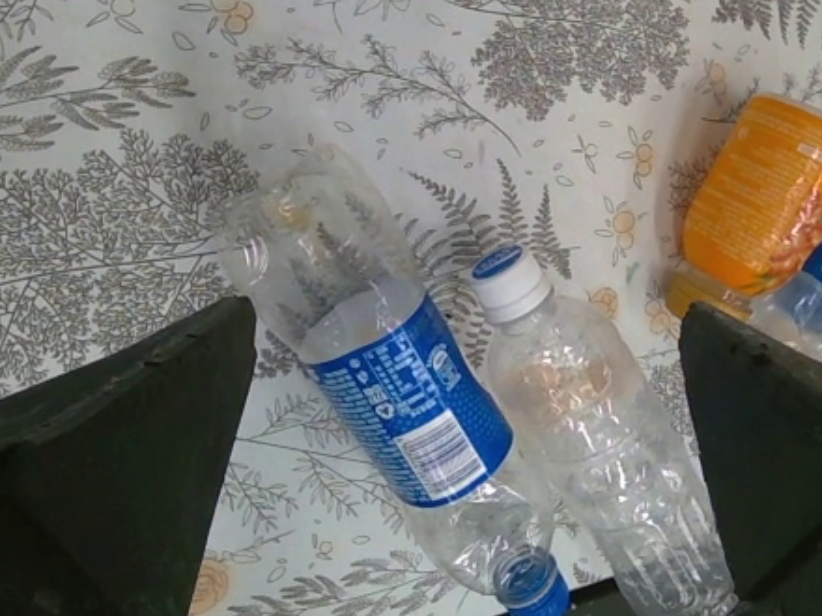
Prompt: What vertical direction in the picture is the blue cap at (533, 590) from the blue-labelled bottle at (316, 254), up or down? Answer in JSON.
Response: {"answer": "down"}

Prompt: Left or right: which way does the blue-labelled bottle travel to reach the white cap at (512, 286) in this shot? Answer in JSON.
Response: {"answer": "right"}

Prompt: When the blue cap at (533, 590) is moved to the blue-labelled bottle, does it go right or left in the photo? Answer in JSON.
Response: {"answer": "left"}

